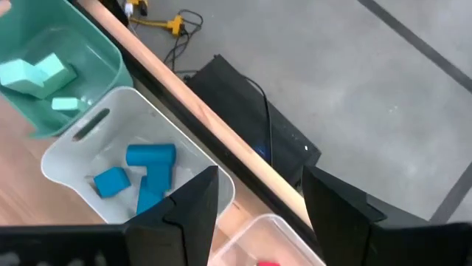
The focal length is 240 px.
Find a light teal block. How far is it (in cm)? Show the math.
Location: (22, 77)
Opposite edges: (16, 90), (27, 62)
Size in pixels = sqrt((27 - 16)^2 + (90 - 62)^2) = 30 px
Real size: about 3.9 cm
Distance from the camera = focal length * real size / size in pixels = 240 * 3.9 / 30 = 31.2 cm
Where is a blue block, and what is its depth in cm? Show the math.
Location: (112, 181)
Opposite edges: (106, 171), (117, 193)
Size in pixels = sqrt((117 - 106)^2 + (193 - 171)^2) = 25 px
Real size: about 3.2 cm
Distance from the camera = focal length * real size / size in pixels = 240 * 3.2 / 25 = 30.7 cm
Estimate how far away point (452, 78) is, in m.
1.39
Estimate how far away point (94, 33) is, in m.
0.32
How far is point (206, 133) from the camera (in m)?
0.35
